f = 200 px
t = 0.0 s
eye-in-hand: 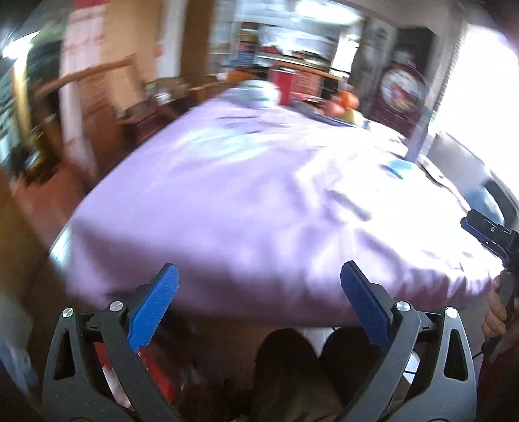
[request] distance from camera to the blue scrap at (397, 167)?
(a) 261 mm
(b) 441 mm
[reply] b
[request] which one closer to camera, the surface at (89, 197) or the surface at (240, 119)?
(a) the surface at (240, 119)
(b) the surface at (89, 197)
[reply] b
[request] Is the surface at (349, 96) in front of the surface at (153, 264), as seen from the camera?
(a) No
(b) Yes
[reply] a
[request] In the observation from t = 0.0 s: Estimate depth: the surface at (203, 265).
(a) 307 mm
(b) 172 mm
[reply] b
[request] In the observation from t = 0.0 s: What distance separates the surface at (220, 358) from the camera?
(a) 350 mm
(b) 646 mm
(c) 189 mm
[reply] b
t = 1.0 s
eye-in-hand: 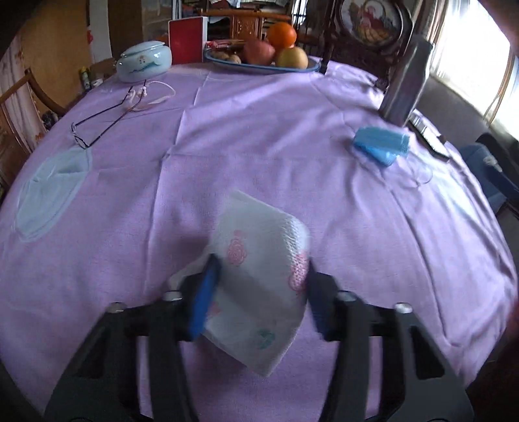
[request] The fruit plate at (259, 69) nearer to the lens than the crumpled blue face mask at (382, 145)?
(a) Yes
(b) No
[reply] b
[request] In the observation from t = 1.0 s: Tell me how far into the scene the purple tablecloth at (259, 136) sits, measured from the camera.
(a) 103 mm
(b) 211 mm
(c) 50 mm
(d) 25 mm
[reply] b
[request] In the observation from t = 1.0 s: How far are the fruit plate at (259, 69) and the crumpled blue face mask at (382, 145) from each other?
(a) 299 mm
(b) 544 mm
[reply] a
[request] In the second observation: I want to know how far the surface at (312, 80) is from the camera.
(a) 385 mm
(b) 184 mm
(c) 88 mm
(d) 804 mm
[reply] a
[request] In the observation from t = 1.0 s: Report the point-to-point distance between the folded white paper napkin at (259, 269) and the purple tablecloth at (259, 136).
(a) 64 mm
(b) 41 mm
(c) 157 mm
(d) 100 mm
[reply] c
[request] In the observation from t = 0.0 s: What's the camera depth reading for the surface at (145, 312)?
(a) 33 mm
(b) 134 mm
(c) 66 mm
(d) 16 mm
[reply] c
